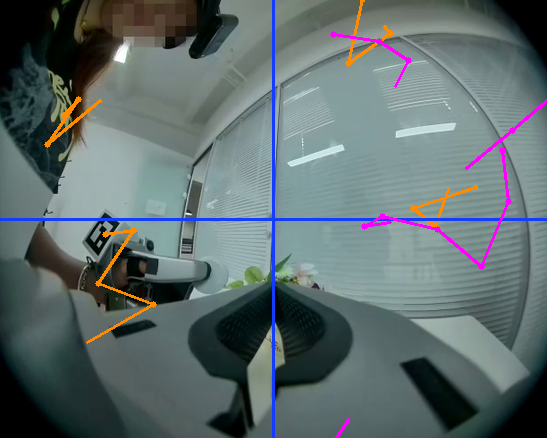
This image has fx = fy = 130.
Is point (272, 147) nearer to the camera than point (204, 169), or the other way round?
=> Point (272, 147)
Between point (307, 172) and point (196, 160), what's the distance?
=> 88.9 in
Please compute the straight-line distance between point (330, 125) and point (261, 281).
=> 28.6 in
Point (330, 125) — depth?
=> 21.9 in
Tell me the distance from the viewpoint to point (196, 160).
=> 81.4 in
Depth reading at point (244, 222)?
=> 32.5 in
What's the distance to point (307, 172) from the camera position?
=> 23.5 in
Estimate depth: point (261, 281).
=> 10.5 in
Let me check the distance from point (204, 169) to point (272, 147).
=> 76.1 in
